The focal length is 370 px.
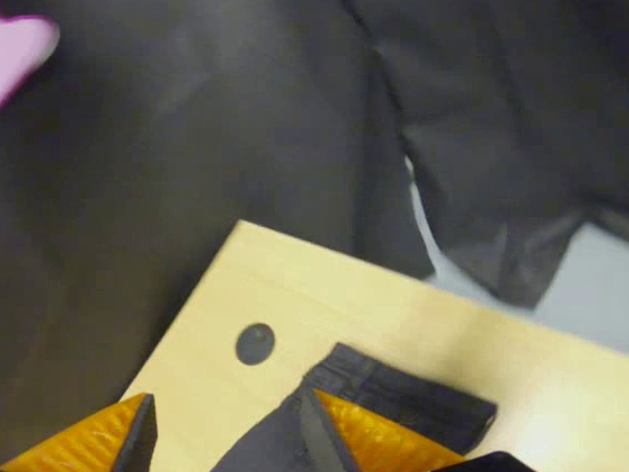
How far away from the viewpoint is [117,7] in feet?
0.980

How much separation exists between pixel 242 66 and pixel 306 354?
432 mm

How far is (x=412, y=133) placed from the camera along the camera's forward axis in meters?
0.766

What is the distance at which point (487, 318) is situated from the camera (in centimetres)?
32.0

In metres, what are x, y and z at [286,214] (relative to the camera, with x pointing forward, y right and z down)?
(0.591, -0.045, -0.041)

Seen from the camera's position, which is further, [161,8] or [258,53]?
[258,53]

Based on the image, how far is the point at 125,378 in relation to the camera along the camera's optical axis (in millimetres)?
466

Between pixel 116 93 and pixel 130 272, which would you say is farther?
pixel 130 272

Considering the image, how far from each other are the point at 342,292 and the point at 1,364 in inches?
17.65

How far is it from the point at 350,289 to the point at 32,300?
15.02 inches

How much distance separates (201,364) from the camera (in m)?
0.451

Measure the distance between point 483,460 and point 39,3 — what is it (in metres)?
0.514

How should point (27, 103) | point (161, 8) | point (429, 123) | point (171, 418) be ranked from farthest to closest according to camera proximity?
1. point (429, 123)
2. point (171, 418)
3. point (161, 8)
4. point (27, 103)

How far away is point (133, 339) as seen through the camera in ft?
1.494

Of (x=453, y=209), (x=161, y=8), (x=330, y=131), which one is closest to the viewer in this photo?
(x=161, y=8)

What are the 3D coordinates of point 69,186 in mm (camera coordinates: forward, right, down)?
(328, -266, -68)

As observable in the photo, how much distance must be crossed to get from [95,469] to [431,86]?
2.578ft

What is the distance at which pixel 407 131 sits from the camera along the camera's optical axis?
764 mm

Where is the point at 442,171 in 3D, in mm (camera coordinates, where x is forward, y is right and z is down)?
(846, 326, -178)

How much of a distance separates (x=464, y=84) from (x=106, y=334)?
81.7 centimetres

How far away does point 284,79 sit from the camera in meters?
0.495

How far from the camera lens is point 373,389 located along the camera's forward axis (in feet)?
1.063

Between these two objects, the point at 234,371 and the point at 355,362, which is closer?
the point at 355,362
